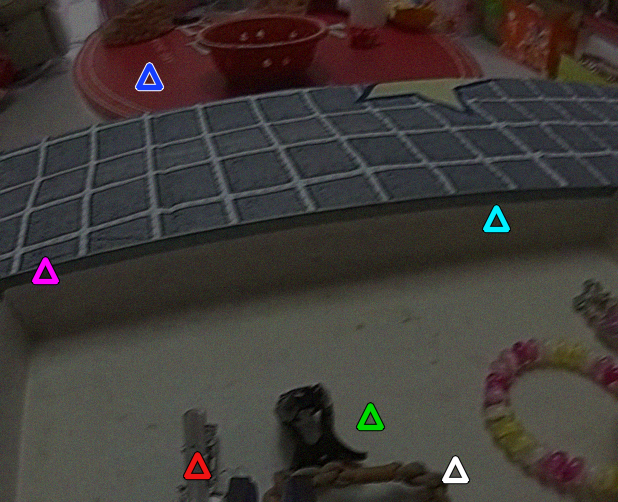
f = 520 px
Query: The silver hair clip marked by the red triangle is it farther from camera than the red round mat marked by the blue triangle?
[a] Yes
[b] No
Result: [b]
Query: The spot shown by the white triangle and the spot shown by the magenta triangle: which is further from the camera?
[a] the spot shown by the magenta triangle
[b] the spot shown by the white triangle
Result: [a]
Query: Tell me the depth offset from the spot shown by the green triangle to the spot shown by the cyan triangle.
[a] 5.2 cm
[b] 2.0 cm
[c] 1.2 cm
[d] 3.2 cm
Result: [a]
